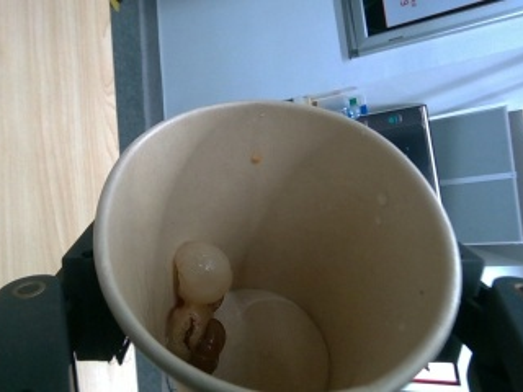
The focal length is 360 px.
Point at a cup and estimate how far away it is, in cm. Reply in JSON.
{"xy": [334, 203], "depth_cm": 10.3}
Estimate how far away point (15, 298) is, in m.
0.064
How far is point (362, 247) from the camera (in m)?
0.095
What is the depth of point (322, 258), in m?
0.116
